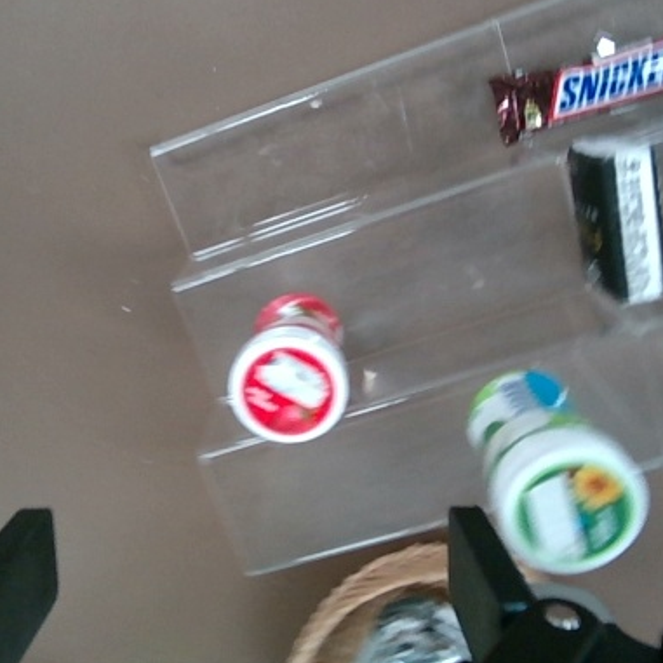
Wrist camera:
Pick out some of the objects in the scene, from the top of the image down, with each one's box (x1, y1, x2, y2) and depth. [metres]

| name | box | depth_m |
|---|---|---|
| white plastic object | [228, 294, 350, 444] | 0.315 |
| white bottle green label | [468, 371, 574, 447] | 0.309 |
| white plastic object | [468, 372, 649, 574] | 0.254 |

